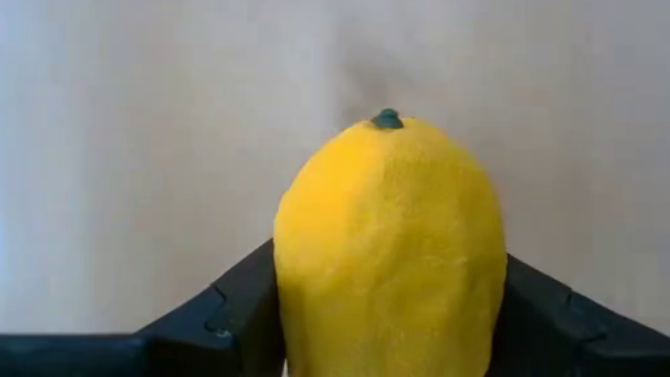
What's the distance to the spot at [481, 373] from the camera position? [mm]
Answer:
76 millimeters
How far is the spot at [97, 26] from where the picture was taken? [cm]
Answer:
19.5 centimeters
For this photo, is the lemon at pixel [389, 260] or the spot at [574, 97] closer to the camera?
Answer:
the lemon at pixel [389, 260]
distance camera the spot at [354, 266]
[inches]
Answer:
2.5 inches
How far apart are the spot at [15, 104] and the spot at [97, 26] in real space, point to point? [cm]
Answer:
6.3 centimeters
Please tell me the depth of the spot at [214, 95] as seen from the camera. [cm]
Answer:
18.8 centimeters
